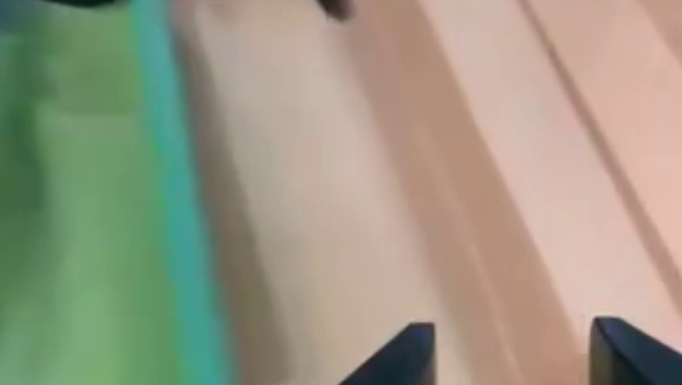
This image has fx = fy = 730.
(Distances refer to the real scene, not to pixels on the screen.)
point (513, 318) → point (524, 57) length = 117 mm.
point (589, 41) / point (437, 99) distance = 73 mm.
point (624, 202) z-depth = 265 mm.
